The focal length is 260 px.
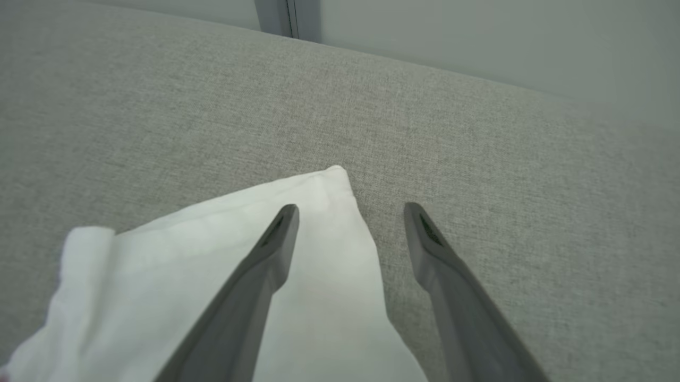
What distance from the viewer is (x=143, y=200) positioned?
12.9cm

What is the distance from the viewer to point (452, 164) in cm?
16.0

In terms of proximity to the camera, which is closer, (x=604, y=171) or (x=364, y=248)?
(x=364, y=248)

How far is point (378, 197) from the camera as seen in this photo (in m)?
0.145

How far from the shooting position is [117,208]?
12.5cm

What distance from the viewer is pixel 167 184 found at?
0.134 m

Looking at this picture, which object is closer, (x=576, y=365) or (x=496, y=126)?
(x=576, y=365)

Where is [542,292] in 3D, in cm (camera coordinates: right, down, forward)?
(10.9, 5.5, 13.7)

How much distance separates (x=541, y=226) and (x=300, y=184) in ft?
0.466

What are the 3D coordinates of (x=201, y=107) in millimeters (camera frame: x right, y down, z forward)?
(-82, -49, 154)

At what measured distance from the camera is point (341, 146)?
0.510 feet

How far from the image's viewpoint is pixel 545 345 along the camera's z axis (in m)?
0.128

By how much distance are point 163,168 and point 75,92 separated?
0.082 metres

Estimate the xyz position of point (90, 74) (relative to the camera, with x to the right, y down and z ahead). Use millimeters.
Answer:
(-157, -74, 158)

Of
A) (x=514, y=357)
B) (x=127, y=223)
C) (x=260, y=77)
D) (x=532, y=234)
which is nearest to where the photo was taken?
(x=514, y=357)

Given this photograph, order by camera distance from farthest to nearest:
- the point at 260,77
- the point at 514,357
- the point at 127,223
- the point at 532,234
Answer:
1. the point at 260,77
2. the point at 532,234
3. the point at 127,223
4. the point at 514,357

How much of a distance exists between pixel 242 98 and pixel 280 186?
0.211 ft

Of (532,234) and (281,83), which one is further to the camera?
(281,83)

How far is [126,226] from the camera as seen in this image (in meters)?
0.122

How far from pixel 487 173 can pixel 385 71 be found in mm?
98

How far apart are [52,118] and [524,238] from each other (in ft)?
0.910

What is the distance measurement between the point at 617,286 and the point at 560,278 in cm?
4.0

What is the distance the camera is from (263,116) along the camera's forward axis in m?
0.157
